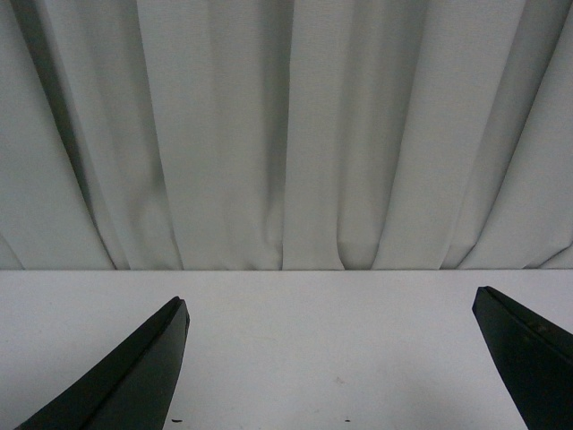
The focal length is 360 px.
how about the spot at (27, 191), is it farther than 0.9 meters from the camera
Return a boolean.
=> False
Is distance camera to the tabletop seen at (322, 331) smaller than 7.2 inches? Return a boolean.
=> False
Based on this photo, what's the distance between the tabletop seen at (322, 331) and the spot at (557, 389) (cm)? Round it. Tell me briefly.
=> Going straight from the tabletop seen at (322, 331) to the spot at (557, 389) covers 37 centimeters.
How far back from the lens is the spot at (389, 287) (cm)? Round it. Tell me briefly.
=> Looking through the camera, the spot at (389, 287) is about 49 centimeters away.
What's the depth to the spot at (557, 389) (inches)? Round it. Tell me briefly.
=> Seen from the camera, the spot at (557, 389) lies at a depth of 3 inches.
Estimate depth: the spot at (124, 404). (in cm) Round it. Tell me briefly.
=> Relative to the camera, the spot at (124, 404) sits at a depth of 7 centimeters.
